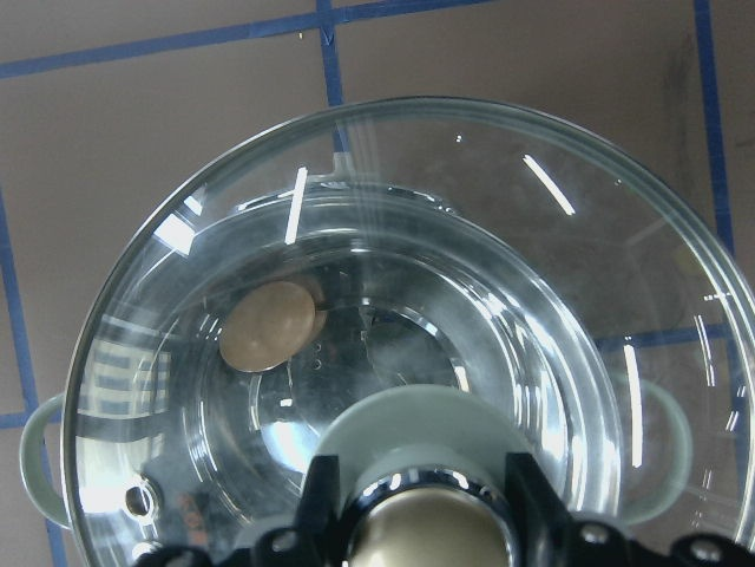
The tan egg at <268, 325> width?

About 5.1 cm across.

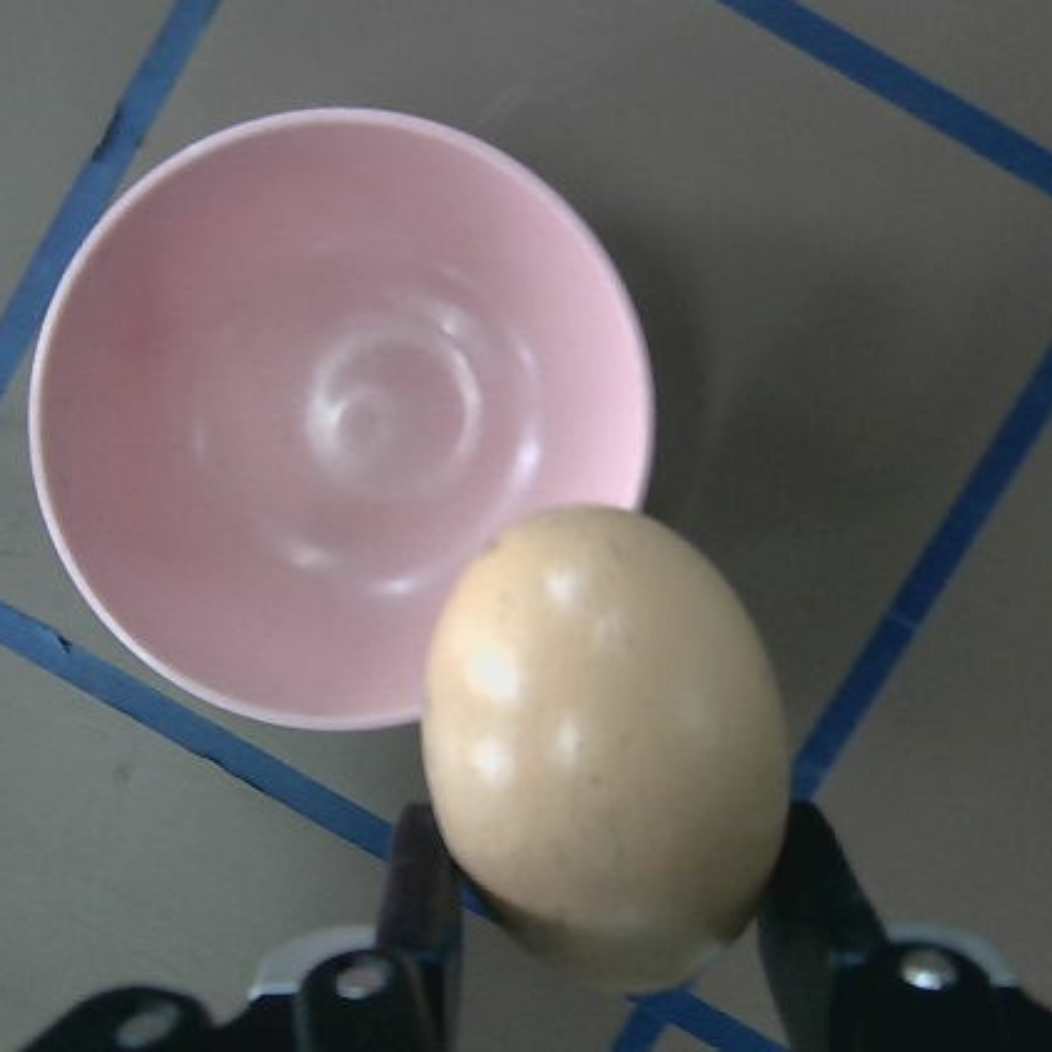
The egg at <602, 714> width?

About 4.2 cm across.

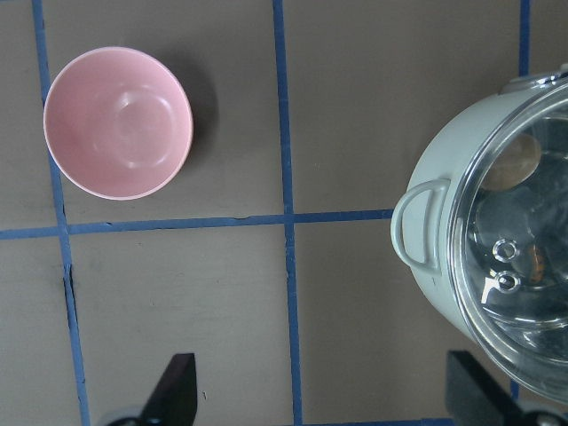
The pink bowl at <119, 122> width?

About 13.4 cm across.

